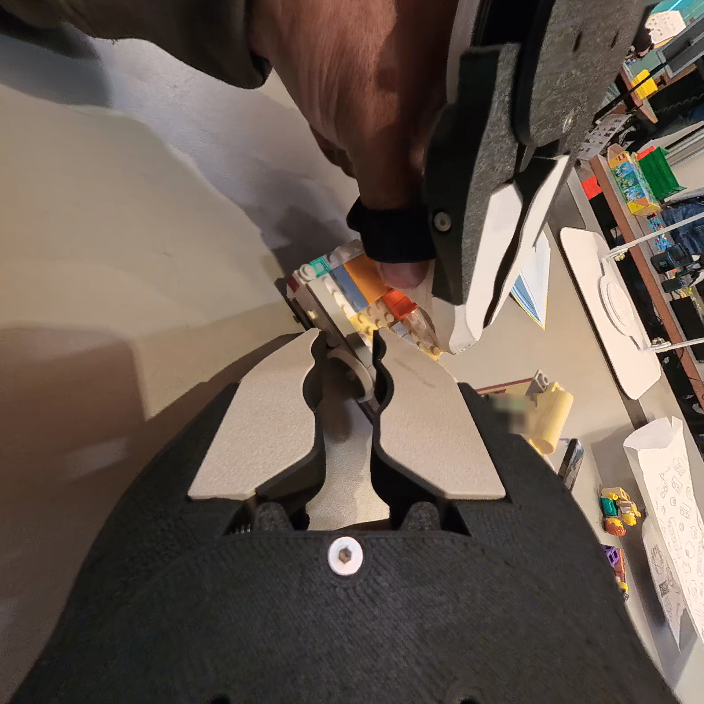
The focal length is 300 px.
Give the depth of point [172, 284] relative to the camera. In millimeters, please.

129 mm.

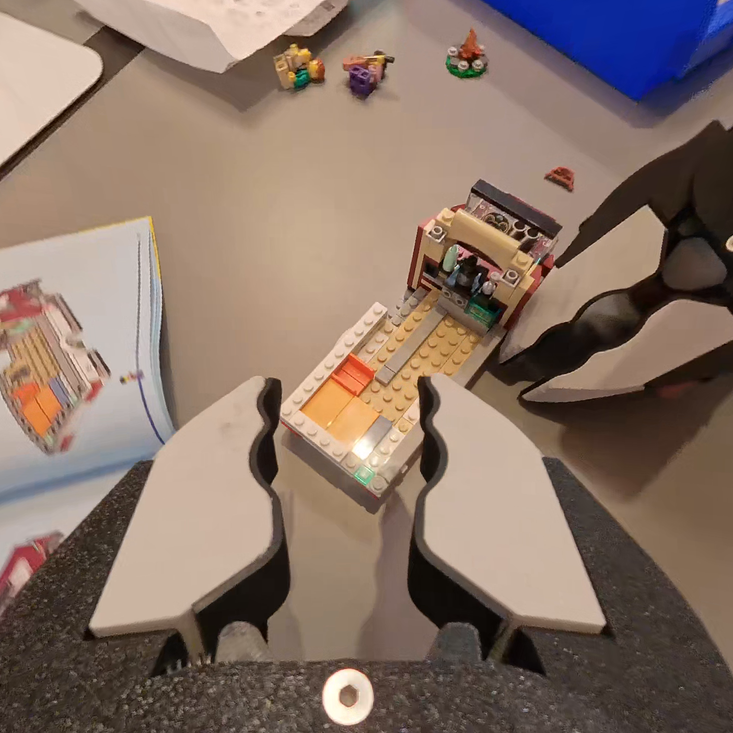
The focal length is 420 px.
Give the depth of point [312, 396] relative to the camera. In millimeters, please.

208 mm.

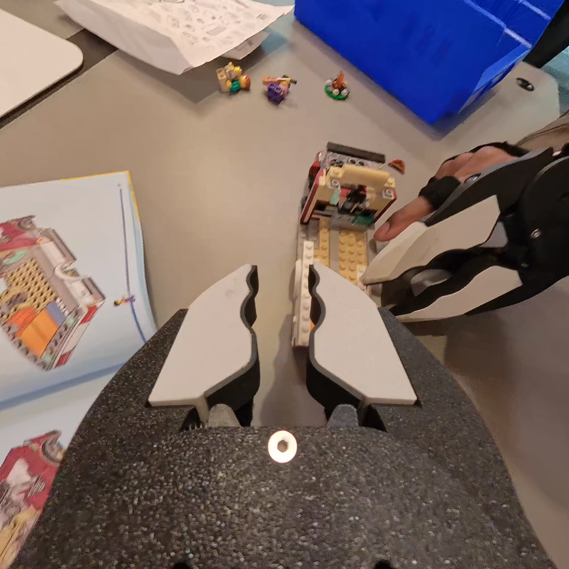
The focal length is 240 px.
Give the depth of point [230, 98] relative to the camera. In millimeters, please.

273 mm.

